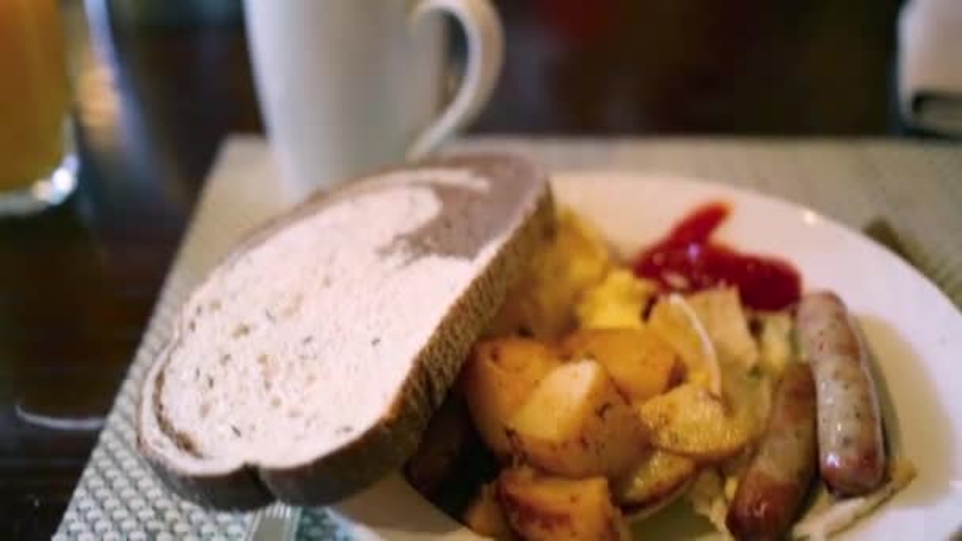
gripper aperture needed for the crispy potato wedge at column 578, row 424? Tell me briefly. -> About 1.3 inches across.
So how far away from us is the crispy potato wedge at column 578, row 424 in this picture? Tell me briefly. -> About 19.0 inches from the camera.
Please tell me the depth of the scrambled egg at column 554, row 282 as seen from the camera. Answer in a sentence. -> It's about 23.0 inches away.
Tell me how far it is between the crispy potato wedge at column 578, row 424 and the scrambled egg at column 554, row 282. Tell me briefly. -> Around 4.3 inches.
